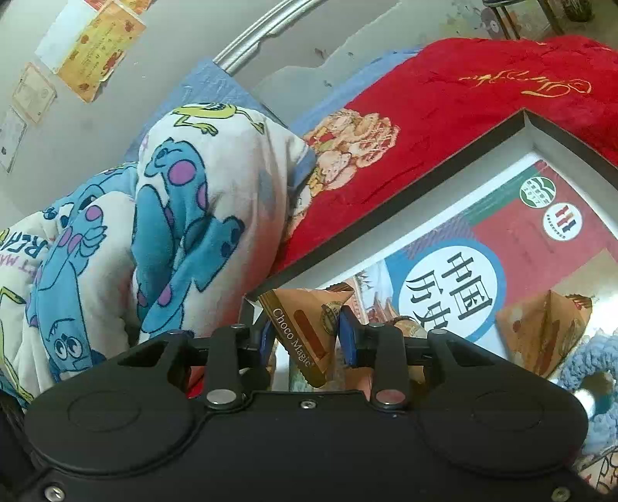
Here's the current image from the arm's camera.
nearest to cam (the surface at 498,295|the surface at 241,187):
the surface at 498,295
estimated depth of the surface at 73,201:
0.447 meters
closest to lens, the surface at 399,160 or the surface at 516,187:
the surface at 516,187
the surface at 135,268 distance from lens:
0.329 meters
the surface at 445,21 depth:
0.822 meters
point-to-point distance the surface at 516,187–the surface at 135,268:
0.418 meters
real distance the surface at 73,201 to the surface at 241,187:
0.434 meters
